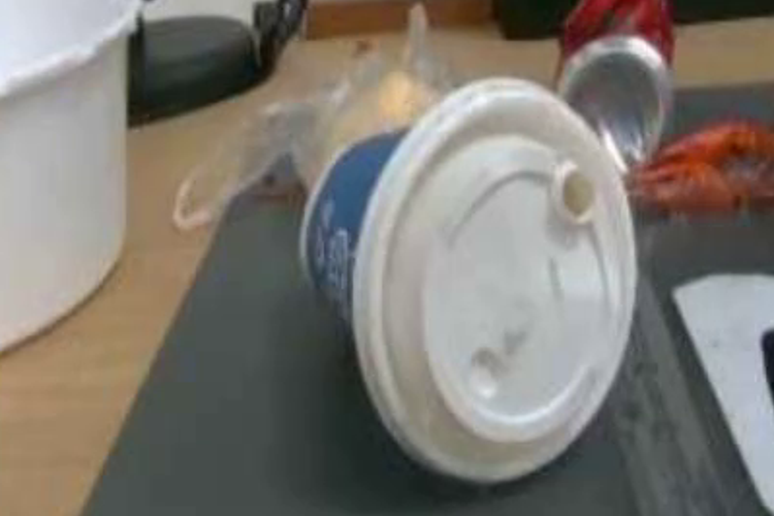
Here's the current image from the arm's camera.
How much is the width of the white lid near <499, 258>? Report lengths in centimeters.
8.5
